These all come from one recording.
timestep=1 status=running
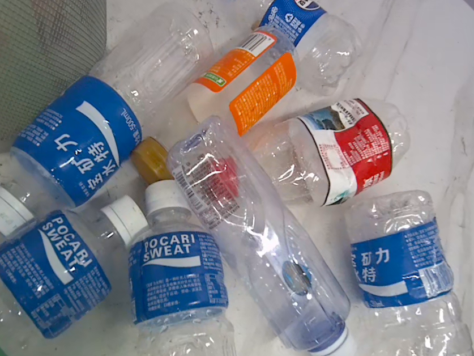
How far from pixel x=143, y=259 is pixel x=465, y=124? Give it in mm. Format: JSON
{"answer_mm": 372}

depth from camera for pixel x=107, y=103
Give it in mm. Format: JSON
{"answer_mm": 263}

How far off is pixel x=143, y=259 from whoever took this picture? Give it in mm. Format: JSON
{"answer_mm": 236}

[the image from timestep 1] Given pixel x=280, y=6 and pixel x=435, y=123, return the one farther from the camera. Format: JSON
{"answer": "pixel x=435, y=123"}

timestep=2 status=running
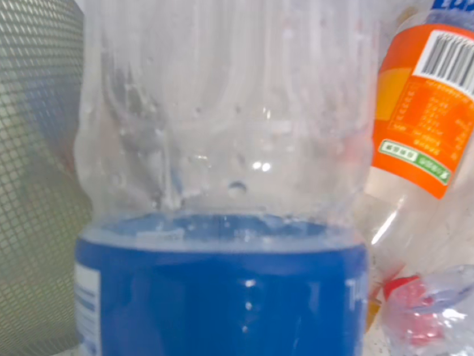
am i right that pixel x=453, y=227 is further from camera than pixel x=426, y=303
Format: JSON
{"answer": true}

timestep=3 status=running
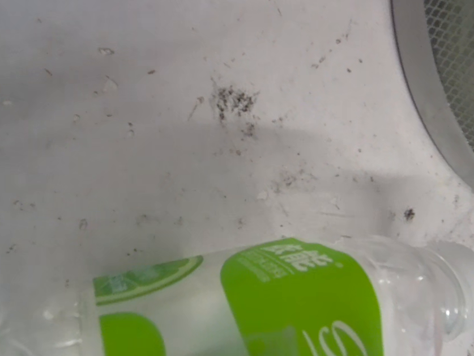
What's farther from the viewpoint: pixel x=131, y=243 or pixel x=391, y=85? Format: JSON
{"answer": "pixel x=391, y=85"}

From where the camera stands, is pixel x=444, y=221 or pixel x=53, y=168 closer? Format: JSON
{"answer": "pixel x=53, y=168"}

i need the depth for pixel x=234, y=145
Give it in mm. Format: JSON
{"answer_mm": 150}

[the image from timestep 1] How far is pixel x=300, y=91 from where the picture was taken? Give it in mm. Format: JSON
{"answer_mm": 387}

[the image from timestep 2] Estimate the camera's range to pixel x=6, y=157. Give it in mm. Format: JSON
{"answer_mm": 123}

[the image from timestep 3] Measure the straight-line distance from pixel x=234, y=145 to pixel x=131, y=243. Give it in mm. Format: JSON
{"answer_mm": 52}

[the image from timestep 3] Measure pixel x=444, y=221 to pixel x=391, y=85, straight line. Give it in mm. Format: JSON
{"answer_mm": 69}

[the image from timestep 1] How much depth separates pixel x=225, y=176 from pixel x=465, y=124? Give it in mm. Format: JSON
{"answer_mm": 170}

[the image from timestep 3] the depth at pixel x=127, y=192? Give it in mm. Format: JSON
{"answer_mm": 135}

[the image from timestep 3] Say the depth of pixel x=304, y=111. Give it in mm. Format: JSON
{"answer_mm": 162}

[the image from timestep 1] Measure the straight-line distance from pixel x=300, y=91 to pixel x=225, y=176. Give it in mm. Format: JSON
{"answer_mm": 167}

